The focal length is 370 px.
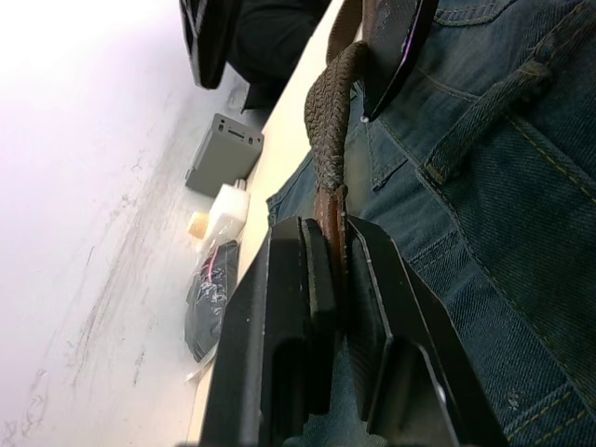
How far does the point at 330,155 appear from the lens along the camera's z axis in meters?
0.094

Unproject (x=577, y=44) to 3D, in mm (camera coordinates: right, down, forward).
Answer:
(105, -66, 134)

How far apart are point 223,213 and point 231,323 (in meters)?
0.628

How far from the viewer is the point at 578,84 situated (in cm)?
12.8

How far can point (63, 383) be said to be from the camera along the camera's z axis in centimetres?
50.5

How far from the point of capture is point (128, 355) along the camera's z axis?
0.561 meters

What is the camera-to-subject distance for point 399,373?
0.062 m

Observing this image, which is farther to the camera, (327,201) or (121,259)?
(121,259)

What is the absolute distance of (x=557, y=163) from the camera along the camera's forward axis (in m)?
0.122

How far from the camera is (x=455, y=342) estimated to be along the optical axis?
0.061m

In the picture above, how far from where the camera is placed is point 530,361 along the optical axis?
120 millimetres

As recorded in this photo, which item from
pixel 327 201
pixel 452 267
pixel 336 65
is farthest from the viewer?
pixel 452 267

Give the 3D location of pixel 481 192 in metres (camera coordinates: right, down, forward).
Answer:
(0.075, -0.012, 0.146)

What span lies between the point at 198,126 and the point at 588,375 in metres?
0.910

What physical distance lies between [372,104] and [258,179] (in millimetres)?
589

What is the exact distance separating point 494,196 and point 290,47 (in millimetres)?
750

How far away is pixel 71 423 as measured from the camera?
48.4 cm

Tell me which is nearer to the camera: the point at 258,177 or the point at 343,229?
the point at 343,229

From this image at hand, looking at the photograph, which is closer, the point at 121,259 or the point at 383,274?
the point at 383,274

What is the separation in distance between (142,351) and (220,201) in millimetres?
291

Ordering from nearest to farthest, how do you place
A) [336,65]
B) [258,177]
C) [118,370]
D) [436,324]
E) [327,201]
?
[436,324] → [327,201] → [336,65] → [118,370] → [258,177]

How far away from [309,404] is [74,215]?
0.700 meters

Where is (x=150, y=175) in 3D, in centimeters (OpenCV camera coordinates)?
(-30.2, -9.7, 76.7)
